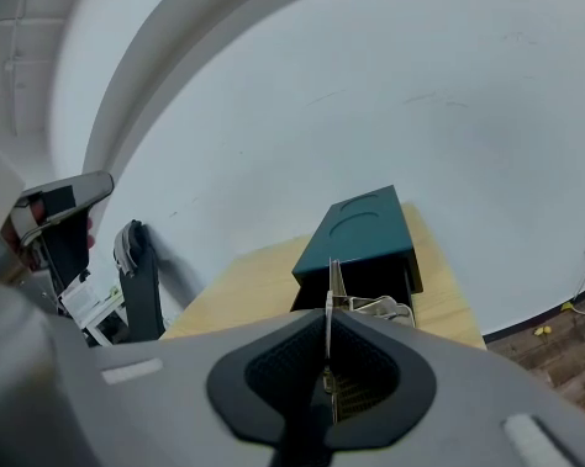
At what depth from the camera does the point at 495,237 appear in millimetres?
322

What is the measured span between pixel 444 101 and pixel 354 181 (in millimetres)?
289

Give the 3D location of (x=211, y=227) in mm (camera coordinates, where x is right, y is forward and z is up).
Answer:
(-306, 701, 21)

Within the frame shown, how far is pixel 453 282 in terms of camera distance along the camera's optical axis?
169 mm

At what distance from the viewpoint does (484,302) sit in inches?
15.65

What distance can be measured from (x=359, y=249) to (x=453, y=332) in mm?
137

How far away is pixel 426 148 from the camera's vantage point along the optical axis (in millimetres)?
328

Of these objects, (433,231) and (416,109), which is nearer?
(416,109)

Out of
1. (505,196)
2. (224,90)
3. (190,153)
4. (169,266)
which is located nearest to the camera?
(505,196)

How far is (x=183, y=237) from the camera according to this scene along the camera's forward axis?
2.661 feet

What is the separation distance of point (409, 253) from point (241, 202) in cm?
52.3

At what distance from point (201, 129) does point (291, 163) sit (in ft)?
1.103

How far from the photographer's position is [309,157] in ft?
1.470

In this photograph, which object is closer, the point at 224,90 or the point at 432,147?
the point at 432,147

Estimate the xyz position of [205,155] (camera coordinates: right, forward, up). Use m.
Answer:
(-0.292, 0.577, 0.248)

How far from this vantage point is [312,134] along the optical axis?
421mm

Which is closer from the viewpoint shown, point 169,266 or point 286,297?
point 286,297

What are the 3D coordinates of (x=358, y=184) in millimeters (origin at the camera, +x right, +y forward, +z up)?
(159, 425, 122)

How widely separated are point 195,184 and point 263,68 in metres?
0.440

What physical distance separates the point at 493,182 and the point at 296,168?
0.511m

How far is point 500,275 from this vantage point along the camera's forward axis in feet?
1.138

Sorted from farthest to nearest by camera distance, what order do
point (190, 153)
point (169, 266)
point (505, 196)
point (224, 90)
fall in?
1. point (169, 266)
2. point (190, 153)
3. point (224, 90)
4. point (505, 196)

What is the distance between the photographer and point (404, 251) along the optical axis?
170 millimetres
